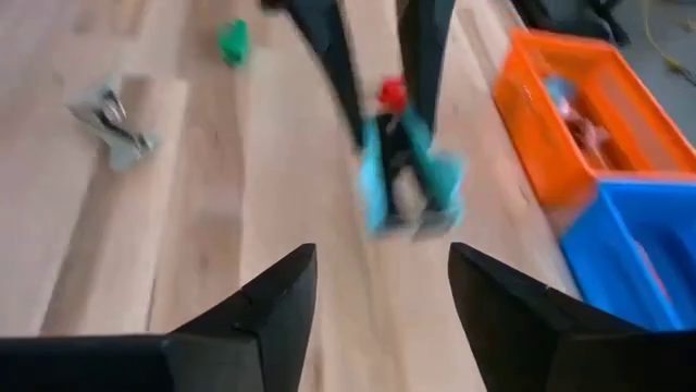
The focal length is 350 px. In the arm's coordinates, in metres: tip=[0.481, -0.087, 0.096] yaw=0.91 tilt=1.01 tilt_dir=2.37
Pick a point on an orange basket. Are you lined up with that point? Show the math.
Orange basket: pixel (646, 150)
Spot straight below the gripper: (339, 341)
Gap right in the image ≈ 0.244 m
Gap up in the image ≈ 0.153 m
Image right, in the arm's axes = (cos(yaw), sin(yaw)) = (cos(0.91), sin(0.91)) = (0.614, 0.790)
Image up, in the arm's axes = (-sin(yaw), cos(yaw)) = (-0.790, 0.614)
Move = gap right × image right + gap up × image up = 0.244 × (0.614, 0.790) + 0.153 × (-0.790, 0.614) = (0.029, 0.287) m
Goal = tip + move = (0.481, -0.087) + (0.029, 0.287) = (0.510, 0.200) m
Length of the move = √(0.029² + 0.287²) = 0.288 m
Lined up (within 0.02 m)? 0.288 ≥ 0.02, so no
